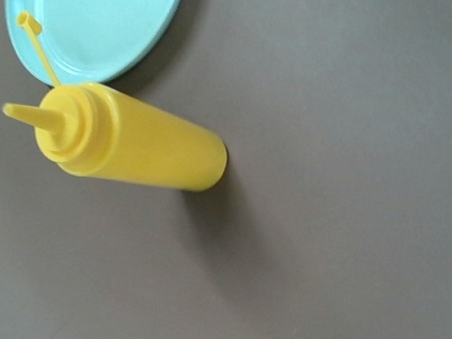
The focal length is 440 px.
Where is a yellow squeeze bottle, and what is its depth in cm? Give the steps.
Location: (133, 146)
Edge pixels: (70, 173), (122, 93)
Size in the image = sqrt((122 - 70)**2 + (173 - 93)**2) = 95 px
Actual size ~ 4.9 cm
Depth = focal length * actual size / size in the image = 440 * 4.9 / 95 = 22.7 cm
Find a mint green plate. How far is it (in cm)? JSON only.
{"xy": [99, 6], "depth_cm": 38.5}
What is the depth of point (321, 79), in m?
0.296
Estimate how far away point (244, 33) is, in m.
0.324
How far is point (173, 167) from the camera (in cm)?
26.7
